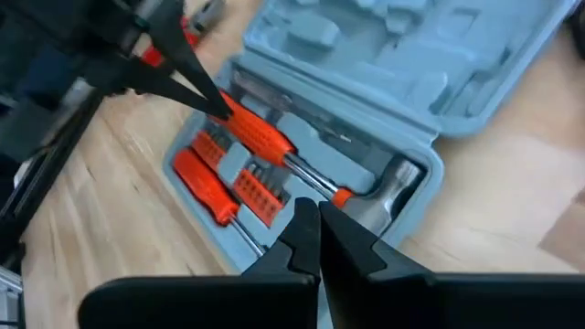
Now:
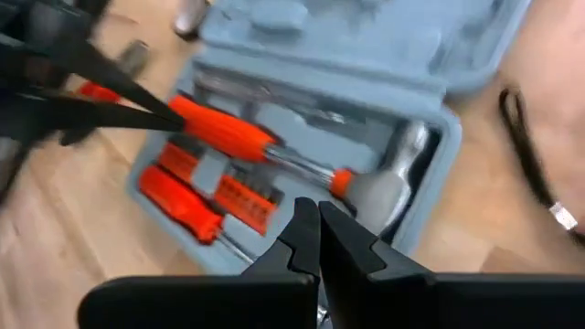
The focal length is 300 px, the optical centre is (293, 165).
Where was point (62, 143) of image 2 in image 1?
[136, 94]
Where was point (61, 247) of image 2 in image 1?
[134, 185]
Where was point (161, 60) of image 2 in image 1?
[237, 14]
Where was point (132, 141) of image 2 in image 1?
hidden
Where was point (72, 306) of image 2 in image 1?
[146, 234]
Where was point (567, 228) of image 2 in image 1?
out of view
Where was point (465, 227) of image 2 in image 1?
[564, 149]
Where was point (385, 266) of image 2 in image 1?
on the gripper
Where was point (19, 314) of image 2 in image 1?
[96, 242]
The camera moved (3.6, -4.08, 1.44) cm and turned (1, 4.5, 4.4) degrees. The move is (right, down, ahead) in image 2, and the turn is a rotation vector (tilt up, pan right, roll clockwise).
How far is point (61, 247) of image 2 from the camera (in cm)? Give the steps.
Same point in image 1: (134, 185)
Lens distortion: small
Without the rotation = (134, 185) rotated by (-1, -4.5, -4.4) degrees = (105, 205)
Parallax in x = 105 - 61 = 44 px
Pixels from centre = 105 - 293 = -188 px
Depth = (focal length * move right - pixels from centre * move ahead) / parallax = (300 * 3.6 - (-188) * 1.44) / 44 = (1080 - (-270.72)) / 44 = 1350.72 / 44 = 30.7 cm
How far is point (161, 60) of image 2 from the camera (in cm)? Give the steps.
Same point in image 1: (237, 14)
Lens distortion: small
Without the rotation = (237, 14) rotated by (-1, -4.5, -4.4) degrees = (201, 23)
Parallax in x = 201 - 161 = 40 px
Pixels from centre = 201 - 293 = -92 px
Depth = (focal length * move right - pixels from centre * move ahead) / parallax = (300 * 3.6 - (-92) * 1.44) / 40 = (1080 - (-132.48)) / 40 = 1212.48 / 40 = 30.3 cm
